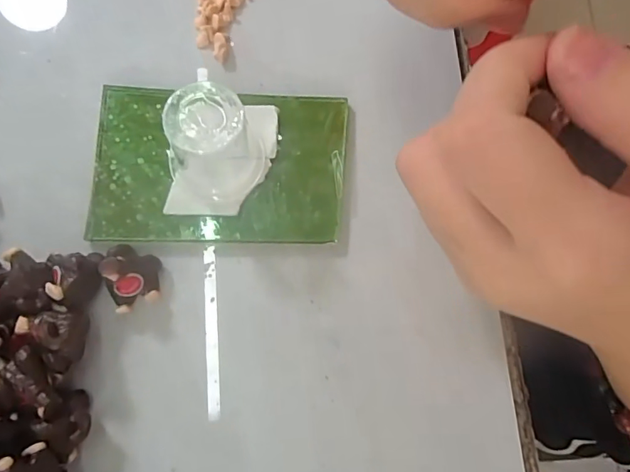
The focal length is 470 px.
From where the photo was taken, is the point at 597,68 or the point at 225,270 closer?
the point at 597,68

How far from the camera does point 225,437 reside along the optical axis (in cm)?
17.5

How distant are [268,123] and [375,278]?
0.078m

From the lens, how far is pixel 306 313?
0.184 m

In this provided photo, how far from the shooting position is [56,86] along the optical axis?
201 millimetres

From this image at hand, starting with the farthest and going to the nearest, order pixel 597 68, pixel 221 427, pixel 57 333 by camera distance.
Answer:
1. pixel 221 427
2. pixel 57 333
3. pixel 597 68

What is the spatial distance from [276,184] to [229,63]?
0.062m

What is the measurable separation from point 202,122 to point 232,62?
6.3cm

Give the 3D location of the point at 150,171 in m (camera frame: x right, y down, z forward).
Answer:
(-0.068, -0.027, 0.188)

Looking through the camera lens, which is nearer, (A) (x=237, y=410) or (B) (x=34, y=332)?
(B) (x=34, y=332)

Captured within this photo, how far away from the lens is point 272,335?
0.599 ft

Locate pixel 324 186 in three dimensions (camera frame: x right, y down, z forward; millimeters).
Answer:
(4, -20, 192)

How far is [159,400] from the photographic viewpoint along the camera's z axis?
17.4cm

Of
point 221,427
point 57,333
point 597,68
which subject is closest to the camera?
point 597,68

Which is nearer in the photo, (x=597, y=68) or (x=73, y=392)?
(x=597, y=68)

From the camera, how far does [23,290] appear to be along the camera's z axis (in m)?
0.161

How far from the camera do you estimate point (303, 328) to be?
183 millimetres

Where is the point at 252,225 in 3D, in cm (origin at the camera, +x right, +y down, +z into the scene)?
(-2.5, -0.4, 18.7)

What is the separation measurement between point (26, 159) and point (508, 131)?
18.7 centimetres

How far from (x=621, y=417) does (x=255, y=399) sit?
0.147m

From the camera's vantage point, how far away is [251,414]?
17.8cm

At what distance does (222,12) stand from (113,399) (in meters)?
0.172

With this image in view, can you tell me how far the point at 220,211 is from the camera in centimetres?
18.4
